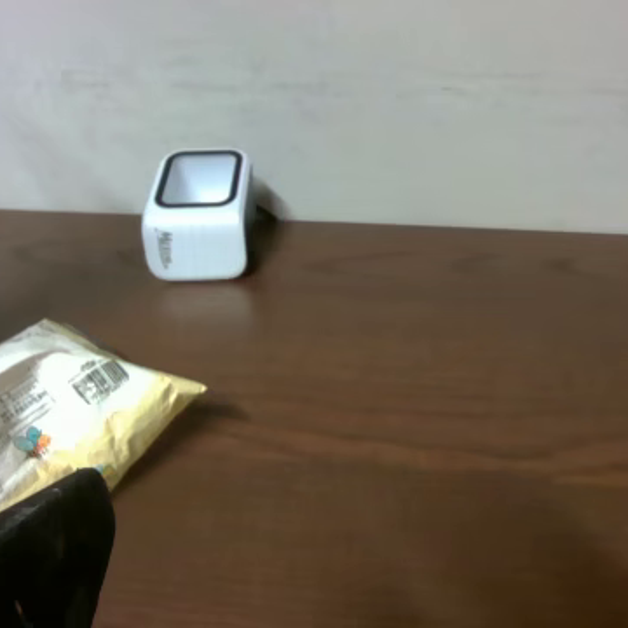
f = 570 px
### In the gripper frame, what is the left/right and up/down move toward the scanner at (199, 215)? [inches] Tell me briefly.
Shift 6 inches to the left and 2 inches down.

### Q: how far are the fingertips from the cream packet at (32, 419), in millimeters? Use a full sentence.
The gap between the jaw tips and the cream packet at (32, 419) is about 273 millimeters.

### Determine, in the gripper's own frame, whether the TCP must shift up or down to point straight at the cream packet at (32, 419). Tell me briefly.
It's down.

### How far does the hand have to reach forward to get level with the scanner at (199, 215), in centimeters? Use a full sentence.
In the gripper's forward direction, the gap from the tips to the scanner at (199, 215) measures 39 centimeters.

